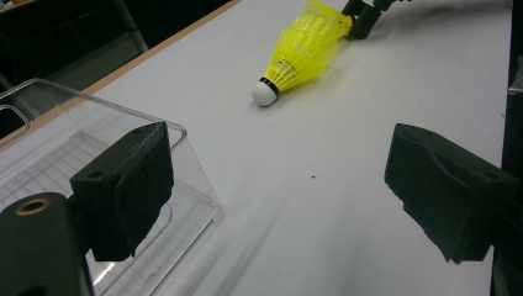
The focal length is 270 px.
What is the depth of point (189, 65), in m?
0.423
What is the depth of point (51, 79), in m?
1.535
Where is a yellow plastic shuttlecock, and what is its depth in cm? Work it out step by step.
Pixel: (306, 51)
Edge pixels: (276, 44), (322, 71)
Span in pixels = √((322 − 276)² + (71 − 44)²) = 53 px
Real span ≈ 5.8 cm
Depth = focal length × real span ÷ span in pixels = 270 × 5.8 ÷ 53 = 29.5 cm
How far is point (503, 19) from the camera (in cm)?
32.8
